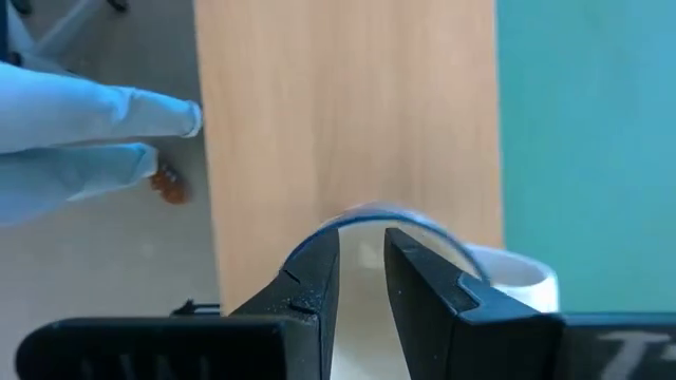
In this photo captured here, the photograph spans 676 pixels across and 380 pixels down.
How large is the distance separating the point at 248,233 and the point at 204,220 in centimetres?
115.9

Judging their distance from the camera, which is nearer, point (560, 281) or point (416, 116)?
point (416, 116)

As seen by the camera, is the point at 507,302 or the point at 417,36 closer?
the point at 507,302

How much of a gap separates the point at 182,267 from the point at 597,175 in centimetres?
135.1

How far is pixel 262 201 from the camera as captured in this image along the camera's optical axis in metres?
0.238

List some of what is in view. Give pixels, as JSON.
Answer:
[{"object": "white mug", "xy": [496, 277]}]

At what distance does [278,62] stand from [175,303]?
54.13 inches

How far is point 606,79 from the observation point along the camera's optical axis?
1.125 ft

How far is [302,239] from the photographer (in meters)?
0.238

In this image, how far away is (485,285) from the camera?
0.229 ft

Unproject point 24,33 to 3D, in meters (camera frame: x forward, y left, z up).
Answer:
(1.119, 1.023, 0.517)

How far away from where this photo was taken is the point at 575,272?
0.358 m

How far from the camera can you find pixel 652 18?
334mm

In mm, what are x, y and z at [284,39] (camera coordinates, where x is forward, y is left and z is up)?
(227, 34, 100)

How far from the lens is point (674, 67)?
33.4 centimetres

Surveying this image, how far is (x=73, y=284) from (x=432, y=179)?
1.703m

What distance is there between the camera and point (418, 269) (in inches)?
3.04
